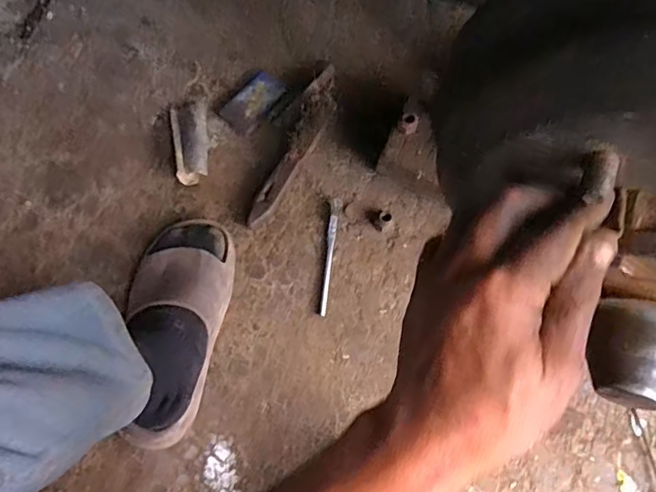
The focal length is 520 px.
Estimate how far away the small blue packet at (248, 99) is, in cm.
78.9
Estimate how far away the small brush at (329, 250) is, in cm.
72.2
